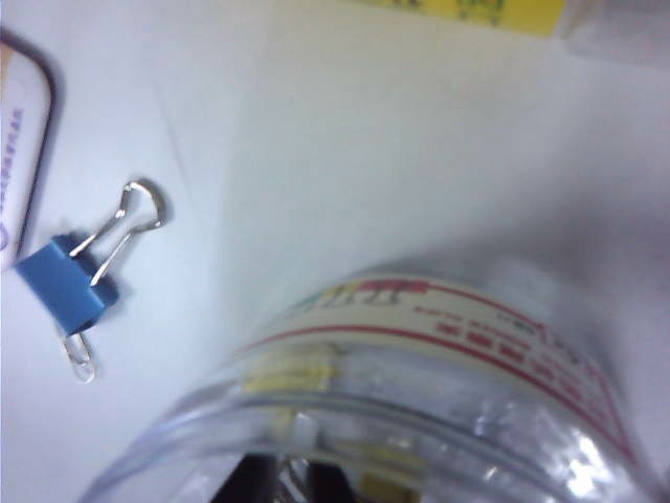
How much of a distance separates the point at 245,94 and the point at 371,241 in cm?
4.7

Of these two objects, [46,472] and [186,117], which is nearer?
[186,117]

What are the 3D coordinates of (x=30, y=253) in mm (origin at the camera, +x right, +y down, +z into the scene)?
(-97, 1, 149)

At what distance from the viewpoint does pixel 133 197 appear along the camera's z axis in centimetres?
13.3

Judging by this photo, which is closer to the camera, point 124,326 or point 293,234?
point 293,234

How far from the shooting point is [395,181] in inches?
4.33

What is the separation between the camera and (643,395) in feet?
0.342

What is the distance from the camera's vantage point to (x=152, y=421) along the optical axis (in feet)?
0.491

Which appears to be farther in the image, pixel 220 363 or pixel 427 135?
pixel 220 363

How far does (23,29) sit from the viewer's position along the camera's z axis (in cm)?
13.1

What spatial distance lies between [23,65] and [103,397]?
0.333ft

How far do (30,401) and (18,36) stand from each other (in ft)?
0.388

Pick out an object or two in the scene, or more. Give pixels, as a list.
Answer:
- labelled wall (450,347)

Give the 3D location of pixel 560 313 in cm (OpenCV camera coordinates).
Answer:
(4.8, 1.4, 10.5)

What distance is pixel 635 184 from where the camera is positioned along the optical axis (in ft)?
0.313

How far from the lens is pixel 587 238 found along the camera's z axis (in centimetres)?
10.0

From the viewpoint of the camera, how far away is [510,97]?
99 millimetres

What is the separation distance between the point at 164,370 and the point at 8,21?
108 millimetres
